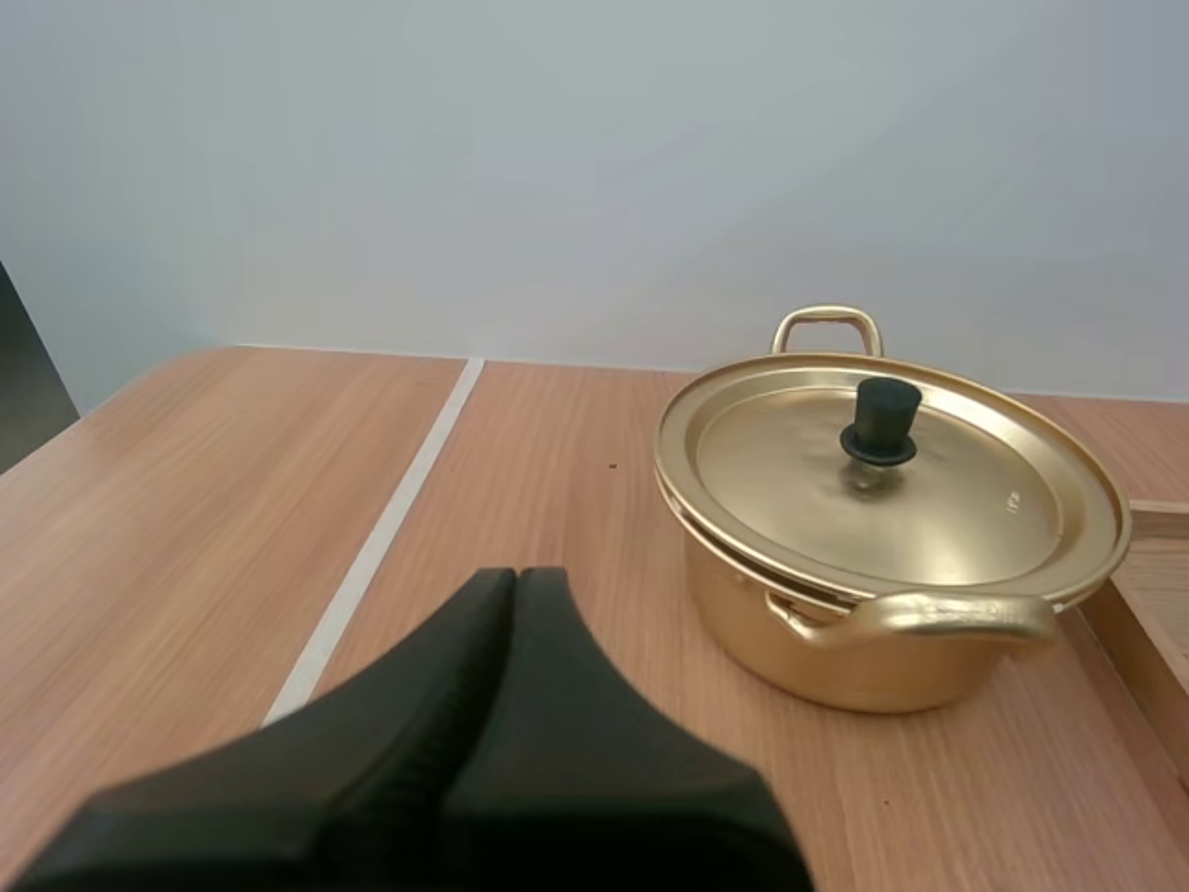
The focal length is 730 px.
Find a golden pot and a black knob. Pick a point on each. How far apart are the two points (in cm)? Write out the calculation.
Golden pot: at (877, 556), depth: about 23.5 cm
Black knob: at (877, 437), depth: about 27.0 cm
Difference across the image: about 4.1 cm
Depth difference = 27.0 - 23.5 = 3.5 cm
Straight-line distance = sqrt(difference across the image^2 + depth difference^2) = sqrt(4.1^2 + 3.5^2) = 5.4 cm
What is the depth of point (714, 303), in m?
0.47
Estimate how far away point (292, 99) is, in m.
0.43
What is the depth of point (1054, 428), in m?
0.30
